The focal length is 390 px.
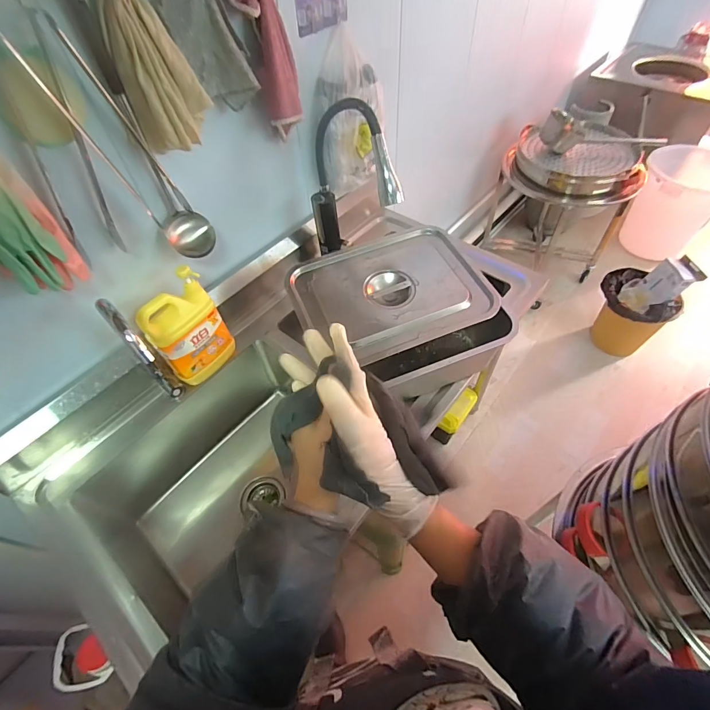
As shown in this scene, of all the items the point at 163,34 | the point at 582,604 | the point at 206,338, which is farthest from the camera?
the point at 206,338

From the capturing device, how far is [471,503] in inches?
58.88

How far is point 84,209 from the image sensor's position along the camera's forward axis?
0.63m

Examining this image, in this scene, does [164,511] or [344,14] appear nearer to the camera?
[344,14]

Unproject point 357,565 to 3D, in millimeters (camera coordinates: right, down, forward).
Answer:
(8, 667, 1227)

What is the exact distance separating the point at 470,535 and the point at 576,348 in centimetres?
181.3

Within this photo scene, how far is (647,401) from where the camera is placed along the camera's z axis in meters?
1.60

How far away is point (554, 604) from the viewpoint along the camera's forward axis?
27.4cm

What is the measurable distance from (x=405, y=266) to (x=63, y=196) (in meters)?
0.61

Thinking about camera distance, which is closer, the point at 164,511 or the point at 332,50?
the point at 332,50

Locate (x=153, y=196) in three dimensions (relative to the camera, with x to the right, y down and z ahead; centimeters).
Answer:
(-36.9, -28.9, 70.9)

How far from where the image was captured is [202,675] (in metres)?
0.28

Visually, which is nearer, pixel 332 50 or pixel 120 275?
pixel 120 275

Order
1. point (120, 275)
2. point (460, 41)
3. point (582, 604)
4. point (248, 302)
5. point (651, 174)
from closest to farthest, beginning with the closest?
1. point (582, 604)
2. point (120, 275)
3. point (248, 302)
4. point (460, 41)
5. point (651, 174)

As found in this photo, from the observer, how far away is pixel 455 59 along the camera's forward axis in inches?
51.99

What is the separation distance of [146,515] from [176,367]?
0.39 meters

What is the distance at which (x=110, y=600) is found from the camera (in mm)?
612

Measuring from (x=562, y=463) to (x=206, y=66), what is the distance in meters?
1.58

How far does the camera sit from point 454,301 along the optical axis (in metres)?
0.77

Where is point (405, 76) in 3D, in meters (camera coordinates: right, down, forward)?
(0.171, -0.948, 1.319)

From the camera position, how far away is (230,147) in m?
0.80

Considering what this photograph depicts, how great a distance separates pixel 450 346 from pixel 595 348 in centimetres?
131.5

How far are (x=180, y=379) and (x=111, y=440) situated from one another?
0.19 m
